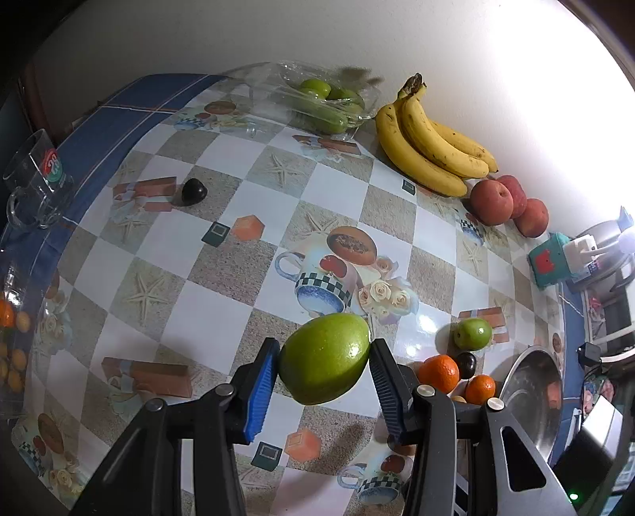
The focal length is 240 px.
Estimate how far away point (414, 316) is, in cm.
23.3
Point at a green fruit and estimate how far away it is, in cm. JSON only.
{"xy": [324, 357], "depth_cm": 9.6}
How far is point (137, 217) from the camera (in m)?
0.199
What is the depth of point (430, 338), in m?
0.229
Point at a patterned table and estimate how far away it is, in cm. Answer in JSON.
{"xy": [222, 302], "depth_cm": 19.6}
